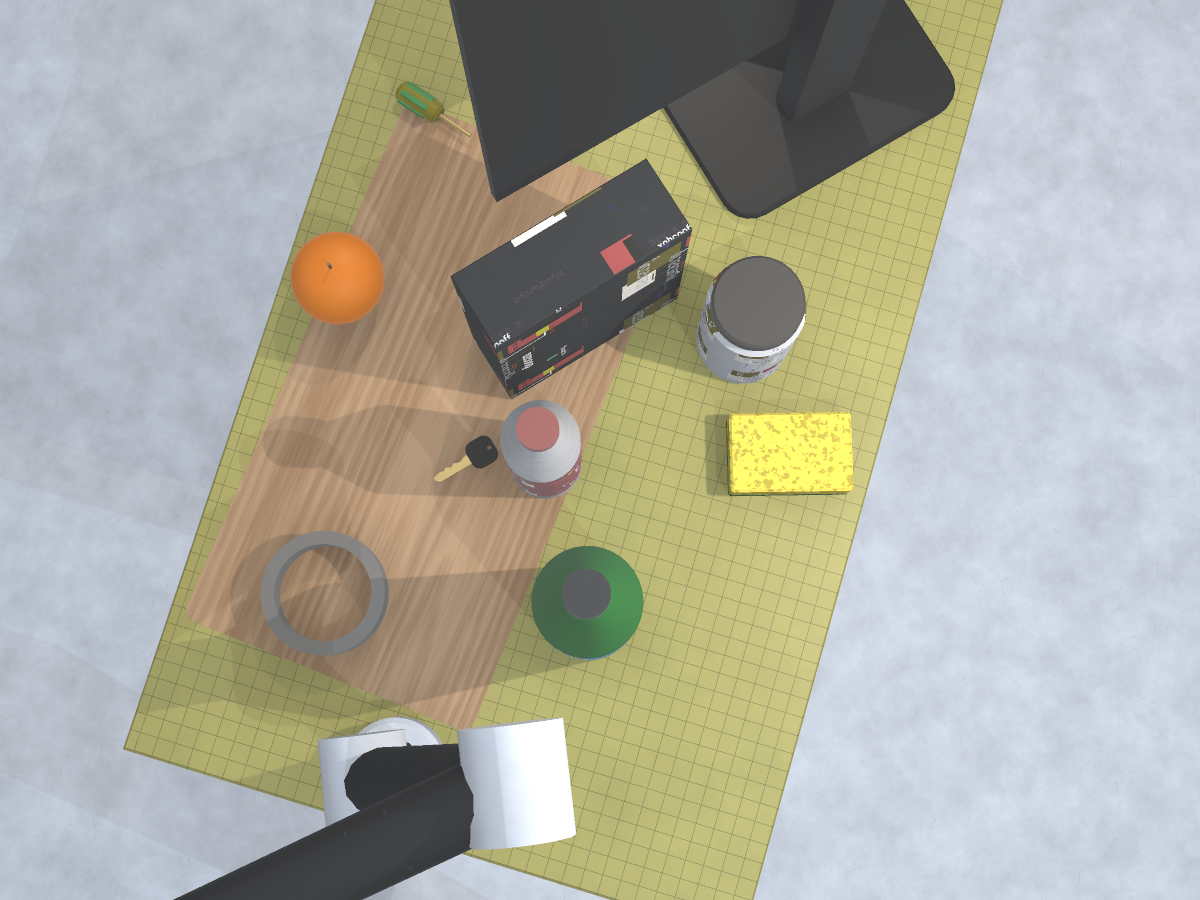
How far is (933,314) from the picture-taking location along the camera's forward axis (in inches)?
86.11

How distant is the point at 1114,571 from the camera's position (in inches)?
84.18

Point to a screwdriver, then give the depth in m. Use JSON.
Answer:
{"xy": [424, 104], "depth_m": 1.286}

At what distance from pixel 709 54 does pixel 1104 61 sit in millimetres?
1329

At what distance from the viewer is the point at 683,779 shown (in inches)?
48.46

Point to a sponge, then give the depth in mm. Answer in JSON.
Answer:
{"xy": [789, 454], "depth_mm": 1237}

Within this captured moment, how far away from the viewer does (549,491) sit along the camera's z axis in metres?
1.213

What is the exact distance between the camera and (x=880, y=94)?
1.299 meters

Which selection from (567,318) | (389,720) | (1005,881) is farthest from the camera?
(1005,881)

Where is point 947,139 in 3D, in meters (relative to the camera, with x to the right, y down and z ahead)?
(0.288, -0.257, 1.304)

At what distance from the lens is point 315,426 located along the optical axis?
1269mm

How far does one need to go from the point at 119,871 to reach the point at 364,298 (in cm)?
117.5

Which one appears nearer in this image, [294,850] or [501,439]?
[294,850]

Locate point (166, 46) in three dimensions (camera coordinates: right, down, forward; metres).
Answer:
(-0.617, -0.574, 2.238)

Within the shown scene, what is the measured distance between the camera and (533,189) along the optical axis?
1297mm

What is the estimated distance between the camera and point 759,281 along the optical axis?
1.149 metres

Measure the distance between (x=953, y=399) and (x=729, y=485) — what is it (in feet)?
3.301

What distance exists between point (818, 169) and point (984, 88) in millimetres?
1051

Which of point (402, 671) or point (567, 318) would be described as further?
point (402, 671)
